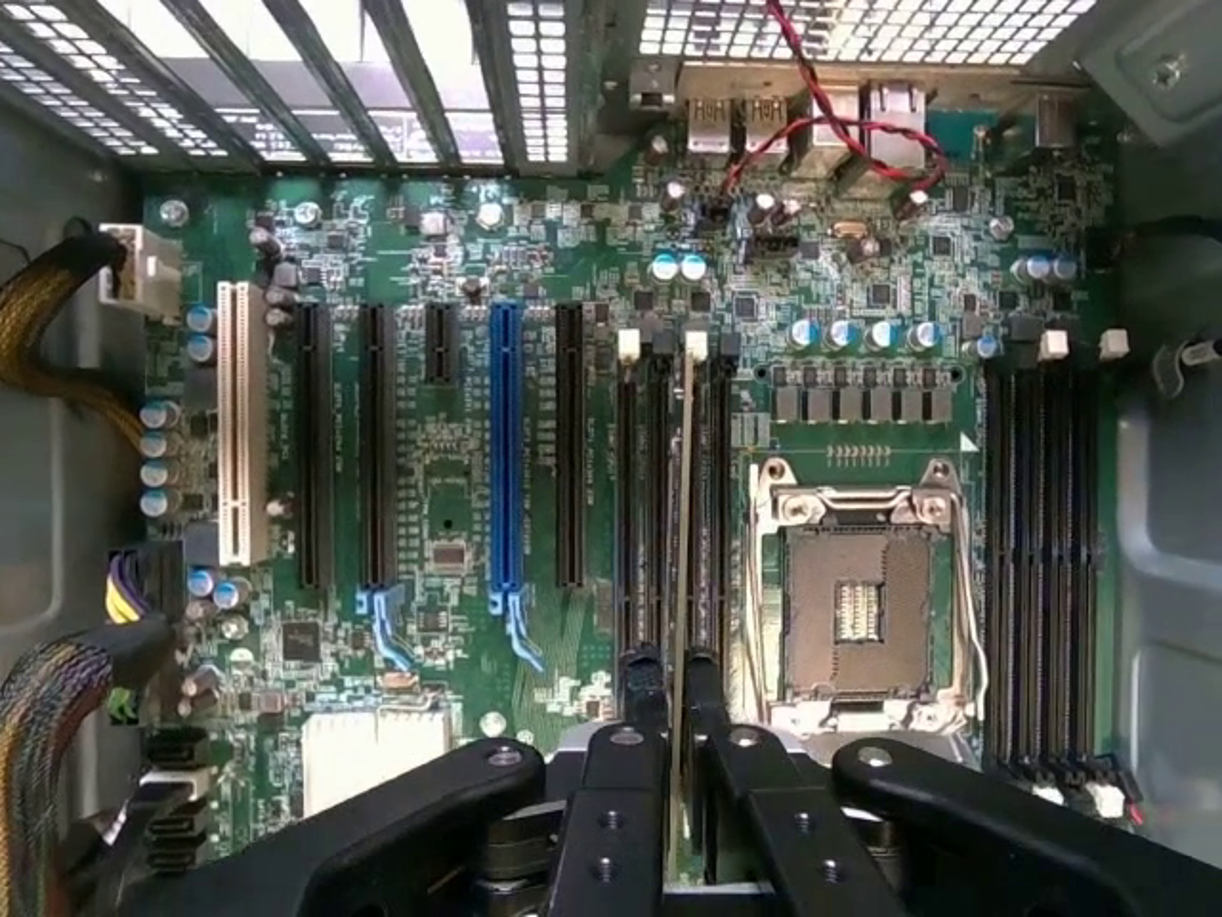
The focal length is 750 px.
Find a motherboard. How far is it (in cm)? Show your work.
Location: (430, 396)
Opposite edges: (148, 519), (1107, 437)
Size in the image = √((1107 − 148)² + (519 − 437)²) = 962 px
Actual size ≈ 32.0 cm
Depth = focal length × actual size ÷ size in the image = 750 × 32.0 ÷ 962 = 24.9 cm
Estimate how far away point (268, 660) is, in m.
0.243
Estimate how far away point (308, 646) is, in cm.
24.3
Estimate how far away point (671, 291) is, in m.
0.248
